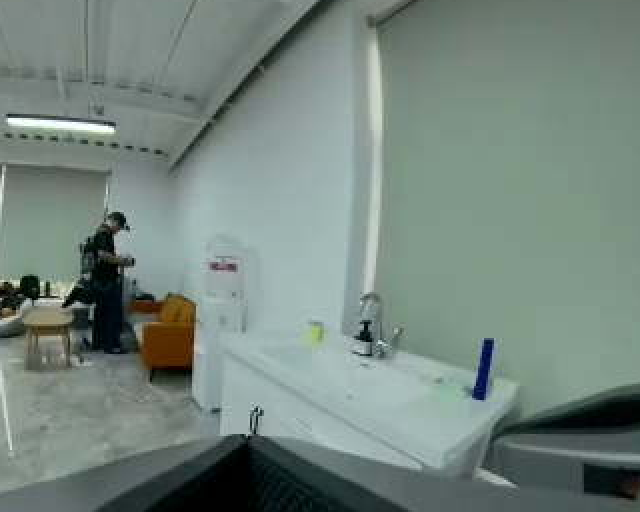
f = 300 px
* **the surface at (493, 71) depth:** 112 cm
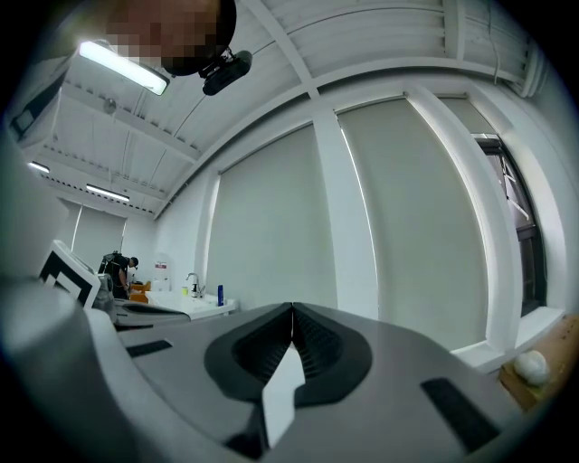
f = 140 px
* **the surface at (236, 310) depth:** 120 cm
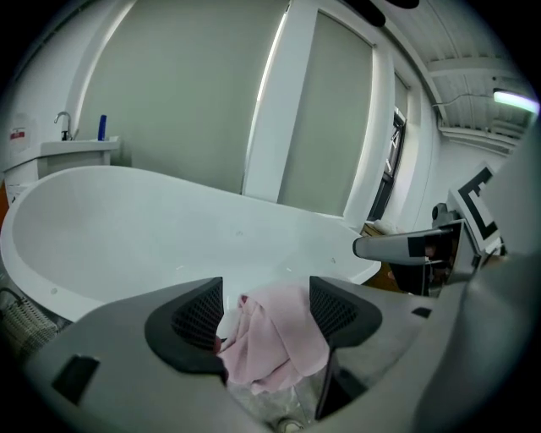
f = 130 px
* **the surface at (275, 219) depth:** 77 cm
